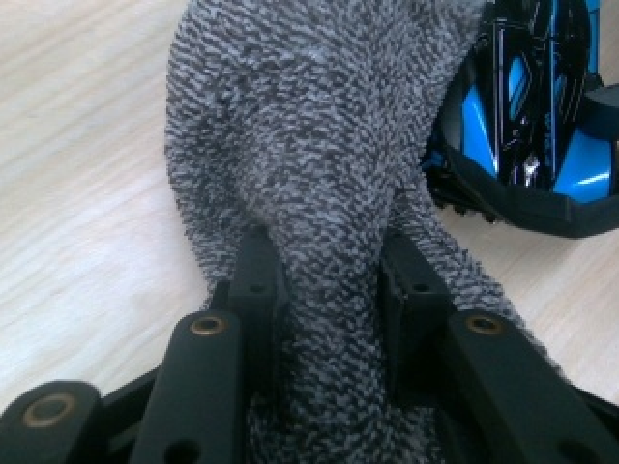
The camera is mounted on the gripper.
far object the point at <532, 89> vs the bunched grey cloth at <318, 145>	the point at <532, 89>
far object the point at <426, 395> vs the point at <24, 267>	the point at <24, 267>
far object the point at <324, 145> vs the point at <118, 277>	the point at <118, 277>
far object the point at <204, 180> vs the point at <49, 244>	the point at <49, 244>
